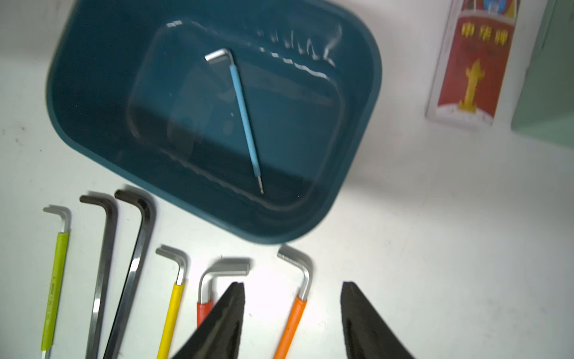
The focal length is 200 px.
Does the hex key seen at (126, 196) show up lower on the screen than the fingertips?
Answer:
no
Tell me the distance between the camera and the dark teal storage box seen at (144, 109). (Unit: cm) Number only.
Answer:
21.9
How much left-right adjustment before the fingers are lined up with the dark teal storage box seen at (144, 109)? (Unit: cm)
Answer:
left 15.7
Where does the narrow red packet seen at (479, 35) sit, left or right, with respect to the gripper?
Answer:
right
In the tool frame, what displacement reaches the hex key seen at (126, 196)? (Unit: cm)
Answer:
left 17.2; down 2.3; forward 11.9
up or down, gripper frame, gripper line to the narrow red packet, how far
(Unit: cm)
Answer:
up 11.6
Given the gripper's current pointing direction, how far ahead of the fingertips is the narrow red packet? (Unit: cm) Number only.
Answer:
15.8
